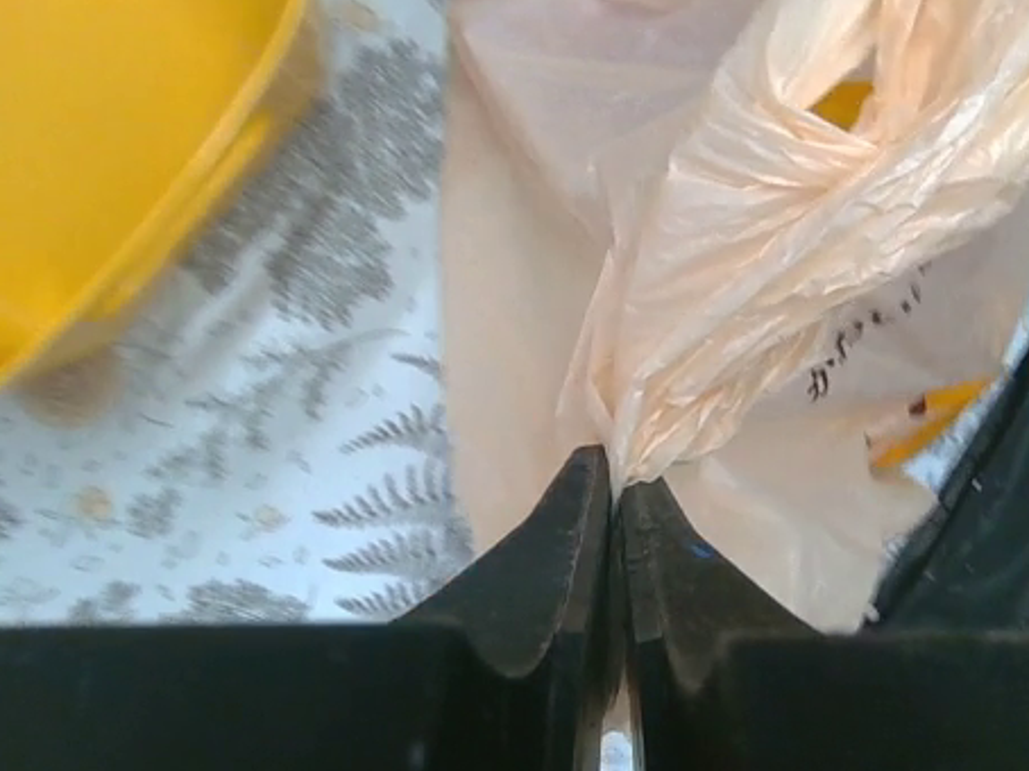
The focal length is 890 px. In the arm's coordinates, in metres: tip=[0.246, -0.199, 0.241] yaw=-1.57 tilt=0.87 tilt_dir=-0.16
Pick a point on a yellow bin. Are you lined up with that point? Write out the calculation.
Yellow bin: at (121, 28)
Spot straight below the gripper: (523, 397)
Offset right in the image ≈ -0.152 m
Offset up in the image ≈ 0.139 m
Image right, in the arm's axes = (cos(yaw), sin(yaw)) = (cos(-1.57), sin(-1.57)) = (0.001, -1.000)
Image up, in the arm's axes = (-sin(yaw), cos(yaw)) = (1.000, 0.001)
Move = offset right · image right + offset up · image up = -0.152 · (0.001, -1.000) + 0.139 · (1.000, 0.001) = (0.139, 0.152) m
New position = tip + move = (0.246, -0.199) + (0.139, 0.152) = (0.385, -0.047) m
Length of the move = √(0.139² + 0.152²) = 0.206 m
Lined up (within 0.02 m)? 0.206 ≥ 0.02, so no
